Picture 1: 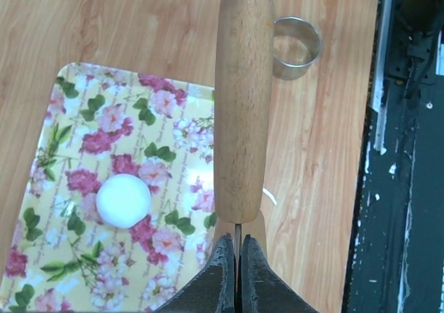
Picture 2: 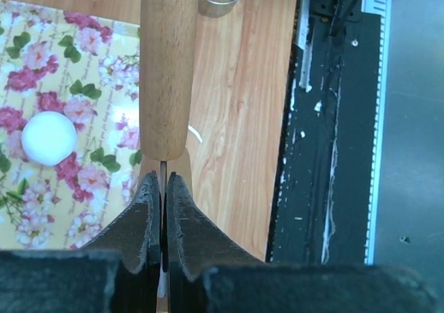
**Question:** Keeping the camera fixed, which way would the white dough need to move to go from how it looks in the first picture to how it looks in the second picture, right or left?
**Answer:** Left

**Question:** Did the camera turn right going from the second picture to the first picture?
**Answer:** No

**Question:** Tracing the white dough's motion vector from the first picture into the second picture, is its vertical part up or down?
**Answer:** Up

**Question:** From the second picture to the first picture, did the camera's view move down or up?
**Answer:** Up

